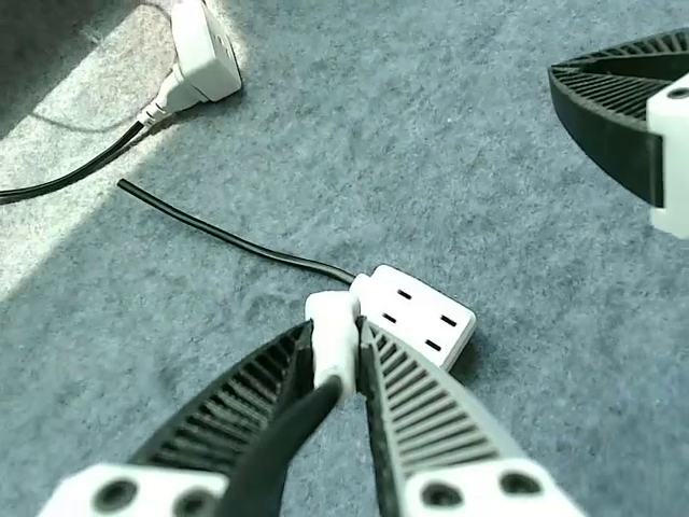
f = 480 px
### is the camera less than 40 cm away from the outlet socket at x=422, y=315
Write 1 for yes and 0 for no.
1

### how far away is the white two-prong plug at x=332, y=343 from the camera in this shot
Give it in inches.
about 4.8 in

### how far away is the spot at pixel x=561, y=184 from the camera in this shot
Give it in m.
about 0.234 m

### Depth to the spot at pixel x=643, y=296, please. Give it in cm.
about 21.6 cm

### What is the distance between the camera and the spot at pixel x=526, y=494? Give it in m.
about 0.073 m

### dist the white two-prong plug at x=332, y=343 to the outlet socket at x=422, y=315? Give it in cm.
about 9.5 cm

